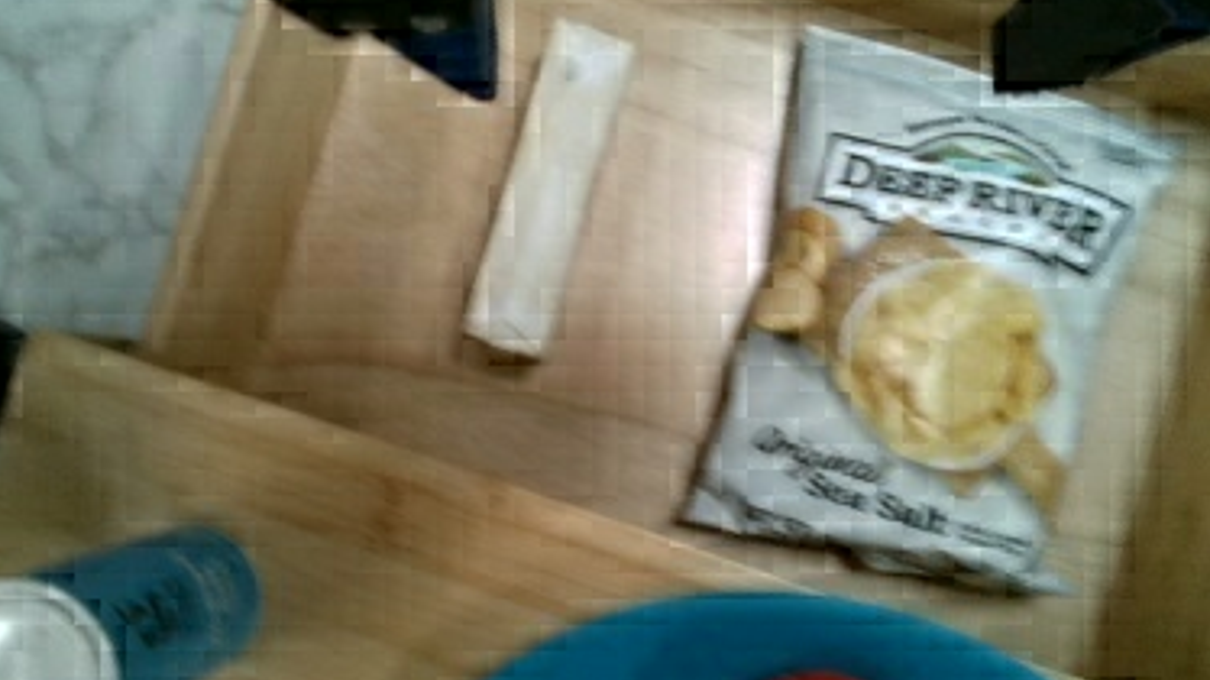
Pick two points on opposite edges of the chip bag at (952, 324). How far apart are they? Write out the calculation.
Actual size ≈ 11.4 cm
Edges: (764, 277), (1087, 358)
Apparent size = √((1087 − 764)² + (358 − 277)²) = 333 px
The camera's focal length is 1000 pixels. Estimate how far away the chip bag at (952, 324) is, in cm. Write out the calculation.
Distance = focal length × actual size ÷ apparent size = 1000 × 11.4 ÷ 333 = 34.2 cm
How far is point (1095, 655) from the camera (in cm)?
36.2
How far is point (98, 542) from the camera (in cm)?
28.8
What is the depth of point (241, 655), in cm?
28.4
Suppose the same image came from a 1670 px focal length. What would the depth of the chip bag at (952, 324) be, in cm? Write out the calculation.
Distance = focal length × actual size ÷ apparent size = 1670 × 11.4 ÷ 333 = 57.2 cm
